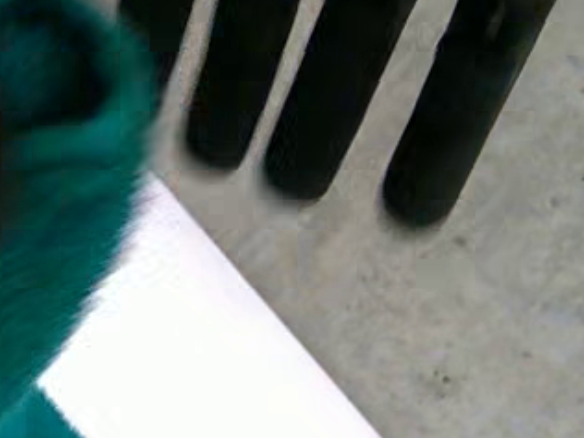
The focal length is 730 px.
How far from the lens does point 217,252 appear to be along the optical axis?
71.8 centimetres

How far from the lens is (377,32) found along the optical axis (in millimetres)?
136

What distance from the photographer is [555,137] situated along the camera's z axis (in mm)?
632

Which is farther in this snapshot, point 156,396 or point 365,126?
point 365,126

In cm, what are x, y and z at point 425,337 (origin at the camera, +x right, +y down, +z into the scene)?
(11.4, 10.4, 65.7)

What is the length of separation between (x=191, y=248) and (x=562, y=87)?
0.336 m

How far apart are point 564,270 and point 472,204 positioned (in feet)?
0.294

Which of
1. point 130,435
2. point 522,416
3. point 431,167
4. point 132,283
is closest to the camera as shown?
point 431,167

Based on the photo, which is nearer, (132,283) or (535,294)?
(132,283)

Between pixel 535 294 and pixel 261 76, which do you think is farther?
pixel 535 294

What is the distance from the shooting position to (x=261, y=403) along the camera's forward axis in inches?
20.53

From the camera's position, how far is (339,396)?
66.2 centimetres

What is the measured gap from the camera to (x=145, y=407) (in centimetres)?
39.8

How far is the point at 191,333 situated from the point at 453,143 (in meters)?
0.411

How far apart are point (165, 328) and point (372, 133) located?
29.1 centimetres

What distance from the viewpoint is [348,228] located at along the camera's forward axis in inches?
27.08

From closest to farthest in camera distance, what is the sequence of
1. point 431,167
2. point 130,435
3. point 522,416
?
point 431,167 → point 130,435 → point 522,416

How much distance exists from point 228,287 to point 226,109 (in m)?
0.528

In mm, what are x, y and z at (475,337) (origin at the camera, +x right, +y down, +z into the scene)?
(152, 100, 642)

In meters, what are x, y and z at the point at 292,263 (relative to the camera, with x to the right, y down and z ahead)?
(-0.001, 0.043, 0.705)

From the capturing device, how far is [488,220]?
2.117 ft

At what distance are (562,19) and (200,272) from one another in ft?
1.185

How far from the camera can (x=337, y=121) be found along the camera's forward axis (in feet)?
0.459
